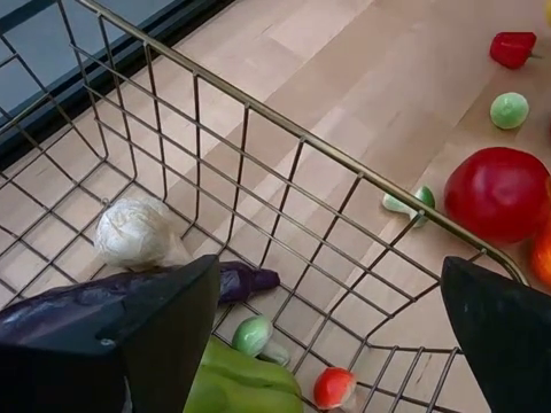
Measuring in pixels up from the bottom edge of the photo, is the purple eggplant at (87,301) at a greater height than the white garlic at (133,230)?
1) yes
2) no
2

If the camera pans left, will the purple eggplant at (87,301) drift toward the middle of the frame?
1) yes
2) no
1

